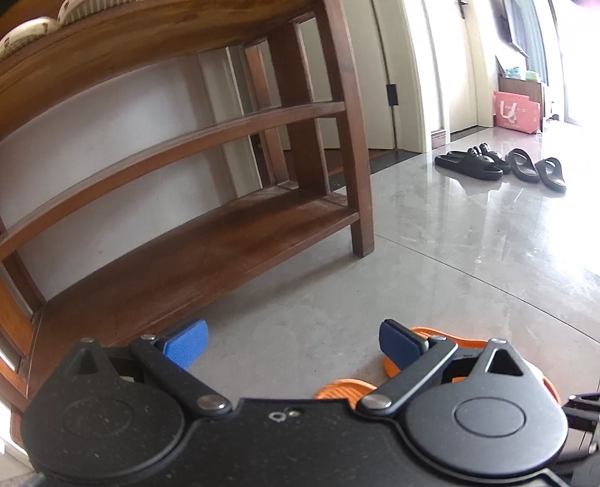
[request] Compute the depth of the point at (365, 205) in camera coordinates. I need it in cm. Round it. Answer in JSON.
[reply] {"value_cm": 47}
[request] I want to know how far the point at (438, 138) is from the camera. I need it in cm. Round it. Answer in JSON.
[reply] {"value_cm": 109}
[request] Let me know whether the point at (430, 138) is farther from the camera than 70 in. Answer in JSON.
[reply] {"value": false}
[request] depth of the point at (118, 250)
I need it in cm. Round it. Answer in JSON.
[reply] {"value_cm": 52}
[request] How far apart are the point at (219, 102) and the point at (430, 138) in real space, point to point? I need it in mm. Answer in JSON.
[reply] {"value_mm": 933}
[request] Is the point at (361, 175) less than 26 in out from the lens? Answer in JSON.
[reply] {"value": true}
